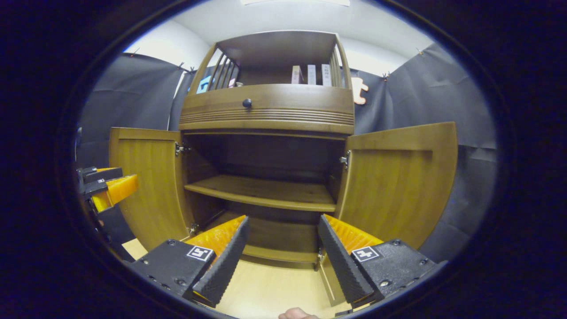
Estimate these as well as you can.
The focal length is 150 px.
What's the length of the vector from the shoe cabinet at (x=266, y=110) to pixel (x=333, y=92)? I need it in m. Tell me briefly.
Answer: Somewhere around 0.197 metres.
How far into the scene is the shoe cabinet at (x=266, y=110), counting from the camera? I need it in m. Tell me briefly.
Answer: 0.358 metres or so.
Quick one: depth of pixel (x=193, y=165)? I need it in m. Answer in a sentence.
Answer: It's 0.486 metres away.
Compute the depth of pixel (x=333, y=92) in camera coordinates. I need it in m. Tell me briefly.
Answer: Looks like 0.335 metres.
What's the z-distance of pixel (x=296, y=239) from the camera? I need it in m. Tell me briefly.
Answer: Approximately 0.587 metres.
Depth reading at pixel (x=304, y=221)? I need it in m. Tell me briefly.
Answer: Somewhere near 0.747 metres.
